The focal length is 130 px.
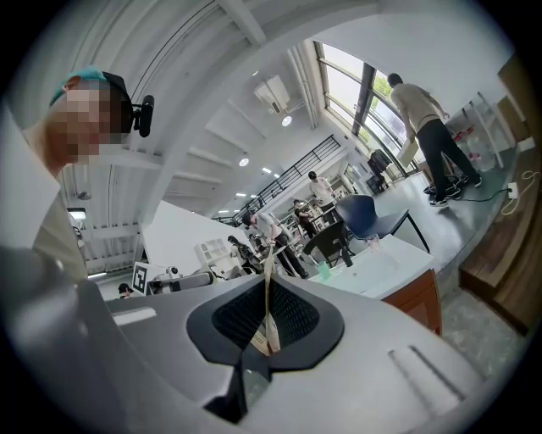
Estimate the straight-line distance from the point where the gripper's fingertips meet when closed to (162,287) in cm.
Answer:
23.5

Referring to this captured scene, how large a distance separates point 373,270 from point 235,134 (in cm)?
648.7

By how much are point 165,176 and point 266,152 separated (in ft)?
18.717

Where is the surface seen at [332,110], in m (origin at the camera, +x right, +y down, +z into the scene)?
(2.607, -4.403, 4.375)

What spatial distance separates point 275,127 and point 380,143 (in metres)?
4.790

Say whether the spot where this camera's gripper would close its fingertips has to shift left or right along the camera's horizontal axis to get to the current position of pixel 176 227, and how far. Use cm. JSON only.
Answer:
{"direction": "left", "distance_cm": 282.9}

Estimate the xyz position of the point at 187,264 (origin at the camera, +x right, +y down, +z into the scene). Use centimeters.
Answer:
(-221.1, 137.9, 284.7)

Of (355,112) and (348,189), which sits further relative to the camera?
(348,189)

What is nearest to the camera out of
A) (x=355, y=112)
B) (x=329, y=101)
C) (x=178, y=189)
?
(x=355, y=112)

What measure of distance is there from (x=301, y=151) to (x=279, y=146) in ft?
3.698

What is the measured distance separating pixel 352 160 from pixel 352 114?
2.498 metres

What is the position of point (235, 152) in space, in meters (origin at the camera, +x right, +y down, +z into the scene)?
(-1.902, -3.070, 6.052)

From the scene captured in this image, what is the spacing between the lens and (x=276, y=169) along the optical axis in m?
6.483

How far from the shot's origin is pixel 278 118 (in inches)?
210.41

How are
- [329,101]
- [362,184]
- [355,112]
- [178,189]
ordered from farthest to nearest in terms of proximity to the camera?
[178,189]
[362,184]
[329,101]
[355,112]

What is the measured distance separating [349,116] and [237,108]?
14.188ft

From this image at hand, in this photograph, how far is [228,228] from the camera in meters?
5.231

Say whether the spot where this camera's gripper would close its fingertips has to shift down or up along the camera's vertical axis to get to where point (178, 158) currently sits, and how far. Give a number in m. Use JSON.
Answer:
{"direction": "up", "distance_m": 0.742}

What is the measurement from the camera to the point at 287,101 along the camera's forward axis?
4.095 metres

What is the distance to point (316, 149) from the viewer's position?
588.1 centimetres

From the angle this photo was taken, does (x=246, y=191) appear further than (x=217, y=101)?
Yes

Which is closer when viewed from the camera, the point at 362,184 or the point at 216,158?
the point at 362,184

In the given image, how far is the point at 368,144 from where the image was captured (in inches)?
153.07

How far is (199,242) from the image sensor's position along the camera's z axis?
359.8 cm

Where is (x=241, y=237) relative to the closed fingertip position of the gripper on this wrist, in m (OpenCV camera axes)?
(-1.350, 1.088, 5.441)

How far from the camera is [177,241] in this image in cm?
303.6

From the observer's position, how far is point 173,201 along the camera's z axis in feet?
19.563
